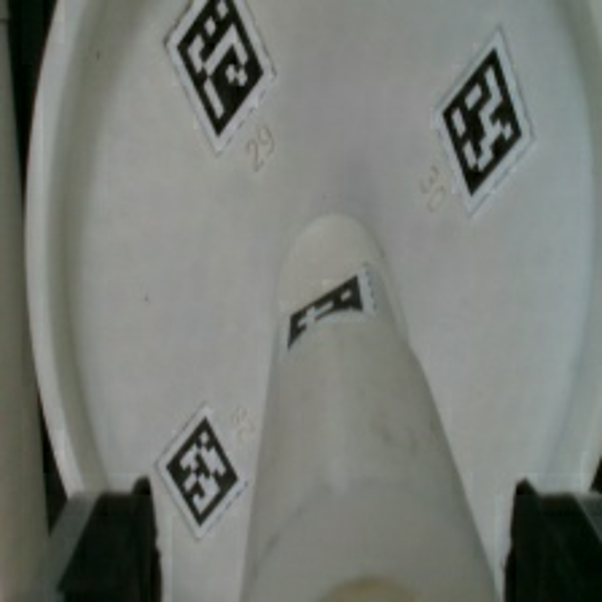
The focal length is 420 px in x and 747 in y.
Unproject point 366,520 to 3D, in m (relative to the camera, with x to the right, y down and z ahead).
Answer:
(0.009, 0.019, 0.063)

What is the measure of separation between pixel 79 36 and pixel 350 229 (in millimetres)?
94

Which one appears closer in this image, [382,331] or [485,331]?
[382,331]

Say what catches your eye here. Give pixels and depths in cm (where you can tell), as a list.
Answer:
- round disc (135,296): 15.6 cm
- leg (345,404): 7.5 cm
- small marker (326,307)

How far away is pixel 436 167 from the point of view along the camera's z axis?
0.492ft

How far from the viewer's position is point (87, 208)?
14.8 cm

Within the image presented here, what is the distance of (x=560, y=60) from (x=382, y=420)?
116 millimetres

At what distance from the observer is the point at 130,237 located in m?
0.151

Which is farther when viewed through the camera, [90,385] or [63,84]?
[90,385]

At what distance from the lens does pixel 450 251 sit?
15.5 cm

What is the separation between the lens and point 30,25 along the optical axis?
141 millimetres

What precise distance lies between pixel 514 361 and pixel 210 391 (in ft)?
0.383

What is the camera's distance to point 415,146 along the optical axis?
149 mm

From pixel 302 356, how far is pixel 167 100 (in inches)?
3.25

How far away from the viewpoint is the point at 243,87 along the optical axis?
0.470 ft

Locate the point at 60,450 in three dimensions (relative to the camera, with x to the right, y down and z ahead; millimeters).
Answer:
(-90, 32, 157)

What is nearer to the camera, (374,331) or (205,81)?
(374,331)

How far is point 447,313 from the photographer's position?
0.524ft
